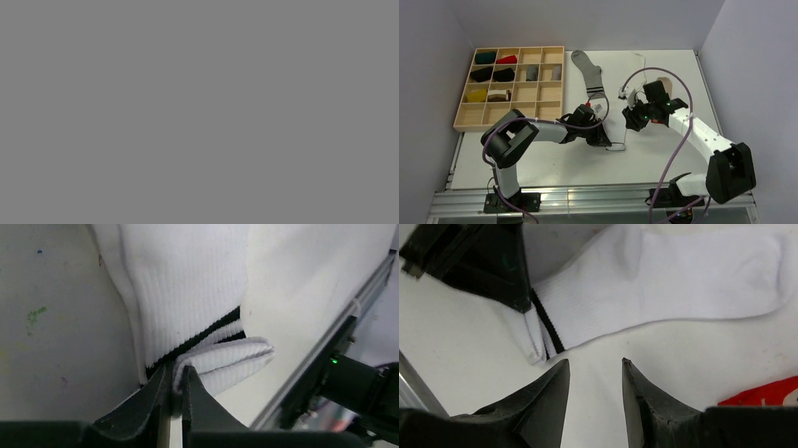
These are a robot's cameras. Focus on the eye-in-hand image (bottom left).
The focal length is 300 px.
<question>What distance separates the long white sock at (185,265) from the camera? In cm, please.</question>
<answer>13.1</answer>
<question>How far sideways must you move the gripper to be aligned with the long white sock at (185,265)? In cm, please. Use signs: + is right.</question>
<answer>0.3</answer>
